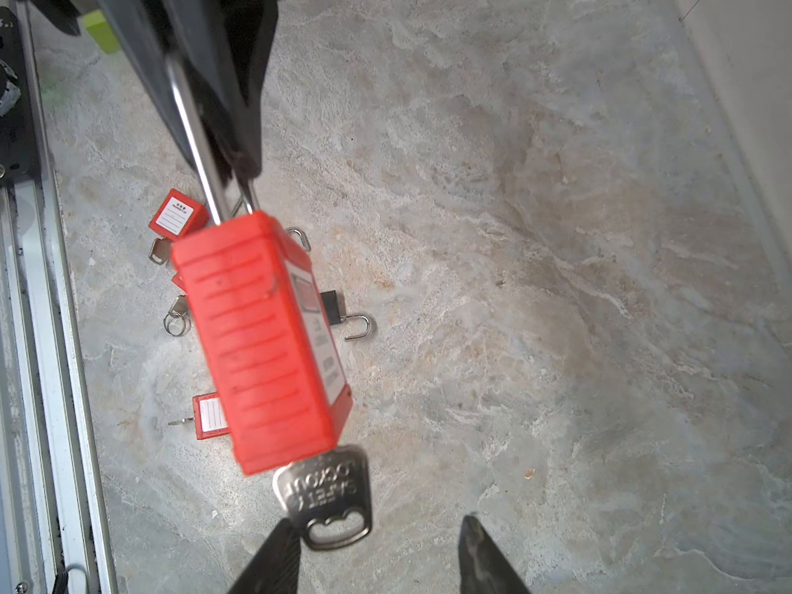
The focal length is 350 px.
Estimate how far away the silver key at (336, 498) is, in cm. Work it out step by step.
True size ≈ 2.2 cm
Opposite edges: (286, 516), (370, 487)
Apparent size = √((370 − 286)² + (516 − 487)²) = 89 px
Distance = focal length × true size / apparent size = 350 × 2.2 / 89 = 8.7 cm
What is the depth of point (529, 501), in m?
0.34
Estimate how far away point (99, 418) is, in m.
0.35
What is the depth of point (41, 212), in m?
0.39
